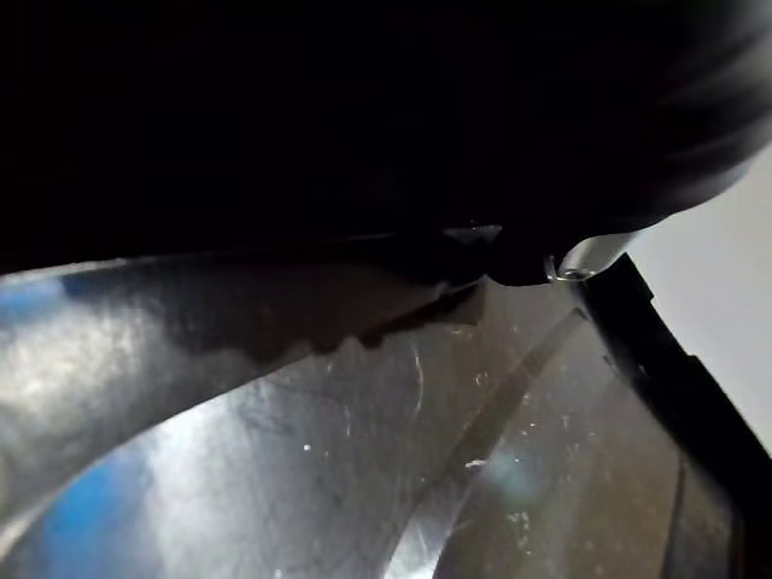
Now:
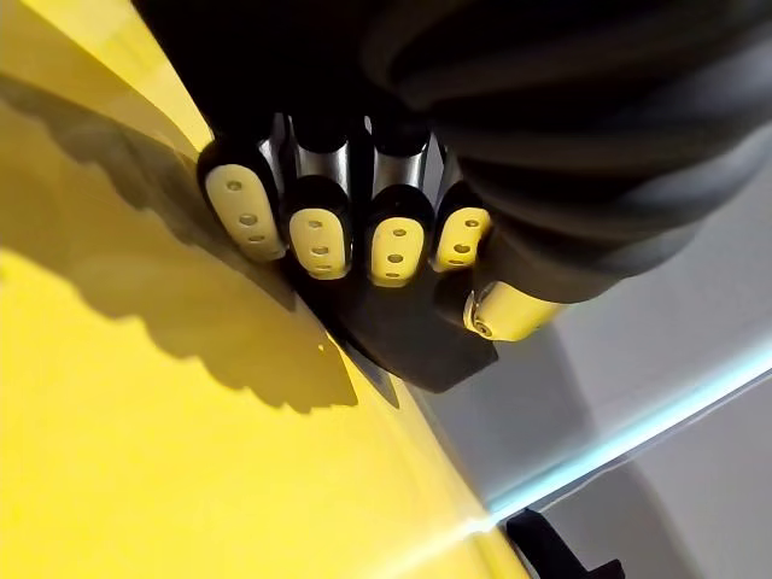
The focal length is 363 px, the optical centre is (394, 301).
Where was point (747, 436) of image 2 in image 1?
out of view
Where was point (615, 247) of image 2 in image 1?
on the gripper
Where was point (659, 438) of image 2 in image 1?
out of view
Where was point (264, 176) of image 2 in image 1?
moved
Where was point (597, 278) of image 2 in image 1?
on the gripper
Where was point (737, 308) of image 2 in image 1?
out of view
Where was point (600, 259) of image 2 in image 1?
on the gripper
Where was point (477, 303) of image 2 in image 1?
on the gripper
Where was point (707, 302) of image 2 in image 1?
out of view
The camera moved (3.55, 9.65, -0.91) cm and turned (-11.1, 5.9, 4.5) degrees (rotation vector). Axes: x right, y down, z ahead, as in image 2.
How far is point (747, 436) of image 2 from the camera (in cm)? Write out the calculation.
Match in image 1: out of view, so can't triangulate
Depth ≈ 76.5 cm
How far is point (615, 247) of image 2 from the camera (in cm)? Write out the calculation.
Match in image 1: it moves with the camera, so can't triangulate
Depth ≈ 6.2 cm
